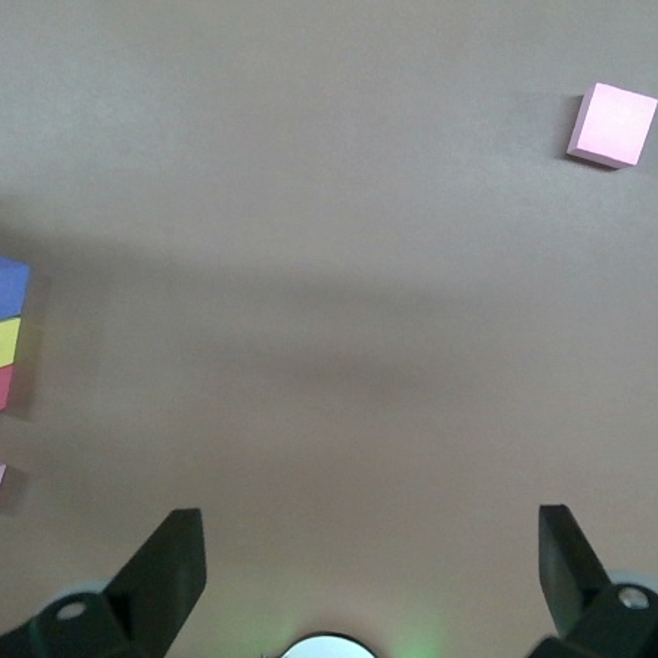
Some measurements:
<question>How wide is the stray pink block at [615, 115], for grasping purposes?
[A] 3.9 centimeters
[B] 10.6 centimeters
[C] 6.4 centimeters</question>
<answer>C</answer>
